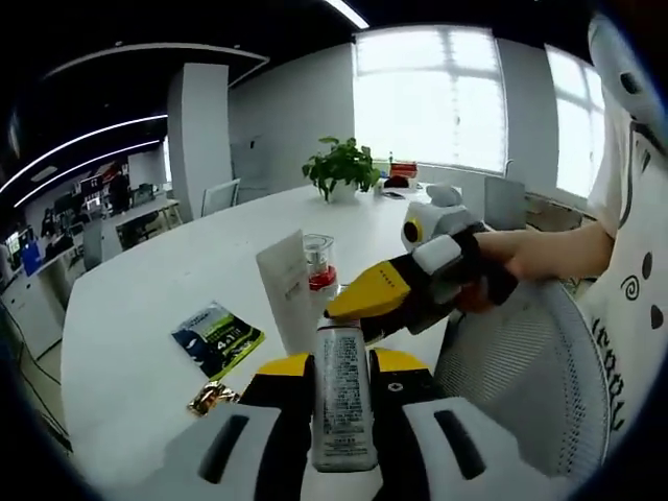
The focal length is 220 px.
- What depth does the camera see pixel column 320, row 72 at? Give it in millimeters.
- 2188 mm
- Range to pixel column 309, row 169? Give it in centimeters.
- 107.9 cm
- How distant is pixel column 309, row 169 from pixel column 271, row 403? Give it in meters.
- 1.126 m
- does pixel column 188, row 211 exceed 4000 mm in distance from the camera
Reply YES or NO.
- NO
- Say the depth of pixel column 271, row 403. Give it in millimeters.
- 63 mm
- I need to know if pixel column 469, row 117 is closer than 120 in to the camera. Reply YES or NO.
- YES
